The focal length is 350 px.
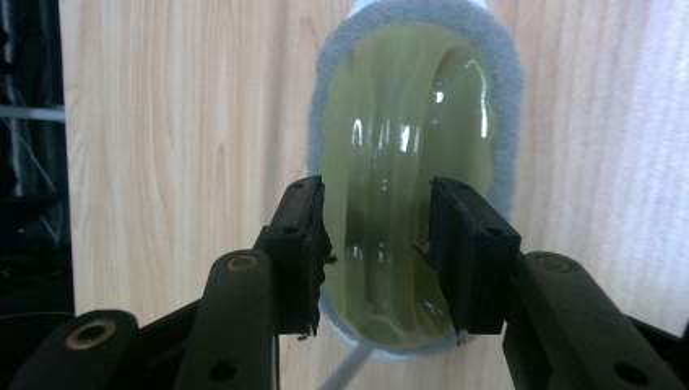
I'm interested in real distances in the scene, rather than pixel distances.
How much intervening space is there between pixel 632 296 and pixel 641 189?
0.140 ft

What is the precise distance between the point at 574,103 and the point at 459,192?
84mm

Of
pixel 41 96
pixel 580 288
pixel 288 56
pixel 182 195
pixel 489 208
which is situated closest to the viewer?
pixel 580 288

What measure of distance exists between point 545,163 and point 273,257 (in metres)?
0.12

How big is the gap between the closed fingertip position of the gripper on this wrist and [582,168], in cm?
9.2

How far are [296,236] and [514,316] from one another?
4.8cm

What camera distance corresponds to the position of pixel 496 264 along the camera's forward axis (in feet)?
0.24

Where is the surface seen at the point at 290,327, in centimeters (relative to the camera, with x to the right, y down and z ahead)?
(-1.2, 3.0, 7.9)

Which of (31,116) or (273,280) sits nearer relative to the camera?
(273,280)

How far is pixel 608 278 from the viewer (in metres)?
0.14

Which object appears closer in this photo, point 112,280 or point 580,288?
point 580,288

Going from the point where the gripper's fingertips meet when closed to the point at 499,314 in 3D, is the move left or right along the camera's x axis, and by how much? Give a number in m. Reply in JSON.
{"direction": "right", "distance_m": 0.025}

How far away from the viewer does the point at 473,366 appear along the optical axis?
0.17m

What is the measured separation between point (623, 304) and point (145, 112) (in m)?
0.30

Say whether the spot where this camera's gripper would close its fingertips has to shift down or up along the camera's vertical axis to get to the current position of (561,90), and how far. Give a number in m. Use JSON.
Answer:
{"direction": "up", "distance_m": 0.050}

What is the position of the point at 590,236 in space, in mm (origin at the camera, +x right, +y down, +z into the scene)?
(100, 17, 143)

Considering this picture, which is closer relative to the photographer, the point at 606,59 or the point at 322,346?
the point at 606,59

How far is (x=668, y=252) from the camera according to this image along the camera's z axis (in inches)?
5.19

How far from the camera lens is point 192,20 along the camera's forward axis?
0.23 meters

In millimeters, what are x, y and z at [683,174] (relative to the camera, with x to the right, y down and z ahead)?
(123, -8, 127)

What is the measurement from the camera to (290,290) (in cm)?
7.7

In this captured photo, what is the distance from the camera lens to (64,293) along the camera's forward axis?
121.3 cm

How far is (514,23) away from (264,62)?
0.432 feet

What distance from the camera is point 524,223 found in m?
0.15

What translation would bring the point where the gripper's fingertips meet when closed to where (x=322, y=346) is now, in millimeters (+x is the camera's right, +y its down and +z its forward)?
(-23, 84, 100)

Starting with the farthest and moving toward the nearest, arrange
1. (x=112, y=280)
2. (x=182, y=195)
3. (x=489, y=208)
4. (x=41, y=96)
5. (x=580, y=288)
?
(x=41, y=96) → (x=112, y=280) → (x=182, y=195) → (x=489, y=208) → (x=580, y=288)

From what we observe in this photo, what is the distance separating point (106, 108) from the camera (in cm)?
28.0
